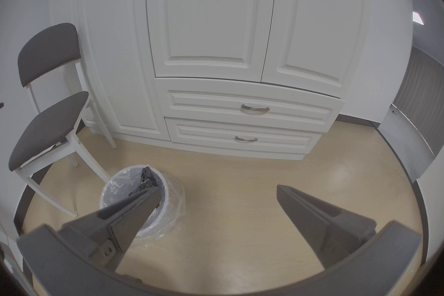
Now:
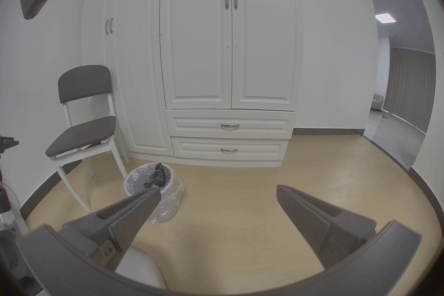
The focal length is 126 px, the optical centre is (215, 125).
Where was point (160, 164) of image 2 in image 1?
[147, 168]
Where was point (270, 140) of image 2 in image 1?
[301, 131]
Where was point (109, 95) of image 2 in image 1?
[77, 62]
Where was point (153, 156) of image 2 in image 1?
[144, 139]
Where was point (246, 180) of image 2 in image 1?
[263, 178]
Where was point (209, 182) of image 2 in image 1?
[217, 179]
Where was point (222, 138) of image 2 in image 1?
[239, 123]
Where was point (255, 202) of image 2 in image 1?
[273, 210]
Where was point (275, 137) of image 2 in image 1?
[310, 128]
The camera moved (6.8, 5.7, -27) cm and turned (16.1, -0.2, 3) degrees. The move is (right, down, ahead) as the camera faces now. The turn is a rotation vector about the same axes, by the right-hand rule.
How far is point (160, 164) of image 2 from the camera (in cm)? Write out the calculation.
In image 1: (147, 168)
Lens distortion: too large to triangulate
Estimated depth ≈ 58.1 cm
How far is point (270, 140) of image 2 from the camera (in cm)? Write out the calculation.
In image 1: (301, 131)
Lens distortion: too large to triangulate
Estimated depth ≈ 78.0 cm
